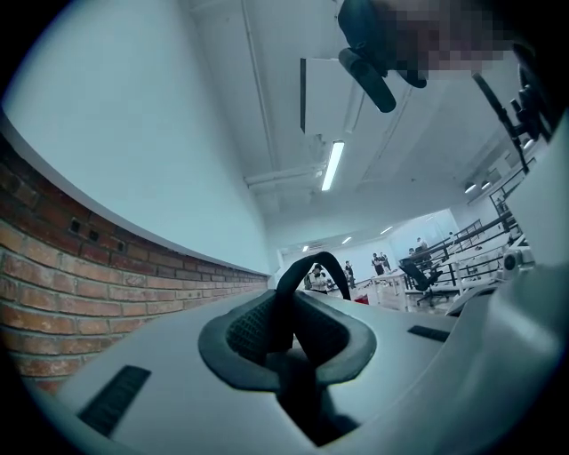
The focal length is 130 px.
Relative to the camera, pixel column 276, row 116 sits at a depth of 60.4 in.
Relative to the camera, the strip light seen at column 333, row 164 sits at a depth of 81.9 in.
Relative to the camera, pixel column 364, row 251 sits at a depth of 165.9 in.
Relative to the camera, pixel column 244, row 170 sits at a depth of 83.1 in.
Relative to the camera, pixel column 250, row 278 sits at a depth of 73.4 in.
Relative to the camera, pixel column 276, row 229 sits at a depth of 136.4 in.
